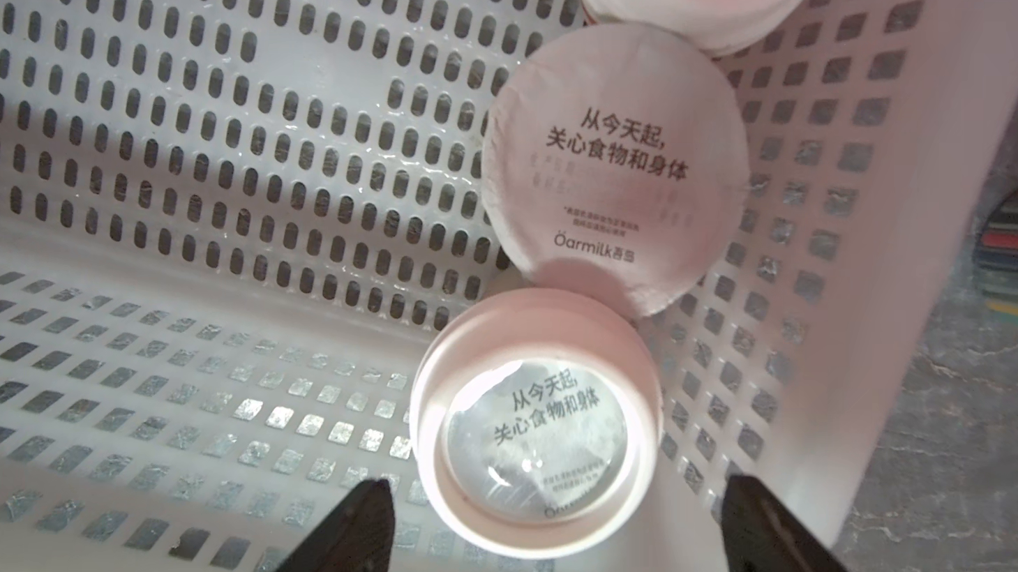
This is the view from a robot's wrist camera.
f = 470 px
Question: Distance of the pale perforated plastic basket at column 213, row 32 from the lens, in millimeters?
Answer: 179 mm

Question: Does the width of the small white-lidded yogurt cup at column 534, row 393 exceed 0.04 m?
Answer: yep

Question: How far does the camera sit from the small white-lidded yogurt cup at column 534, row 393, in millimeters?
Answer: 140 mm

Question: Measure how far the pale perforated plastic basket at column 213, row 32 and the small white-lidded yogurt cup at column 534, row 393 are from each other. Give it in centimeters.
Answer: 17.4 cm

